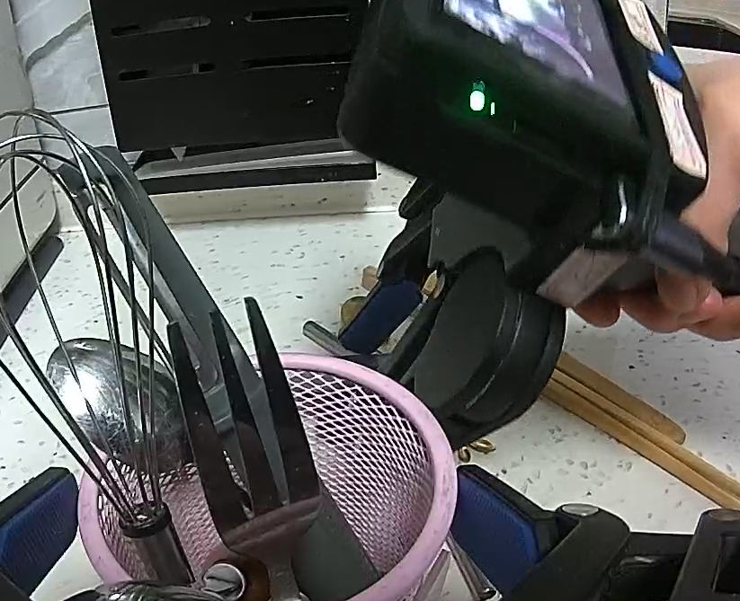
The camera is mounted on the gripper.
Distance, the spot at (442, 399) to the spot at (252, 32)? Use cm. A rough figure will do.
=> They're about 27 cm apart.
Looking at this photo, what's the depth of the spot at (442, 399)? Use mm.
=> It's roughly 167 mm from the lens.
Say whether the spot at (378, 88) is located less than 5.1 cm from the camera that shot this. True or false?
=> False
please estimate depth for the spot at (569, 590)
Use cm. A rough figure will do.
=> The depth is 8 cm.
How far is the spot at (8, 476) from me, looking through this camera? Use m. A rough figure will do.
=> Roughly 0.26 m from the viewpoint.
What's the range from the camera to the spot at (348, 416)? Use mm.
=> The depth is 176 mm.
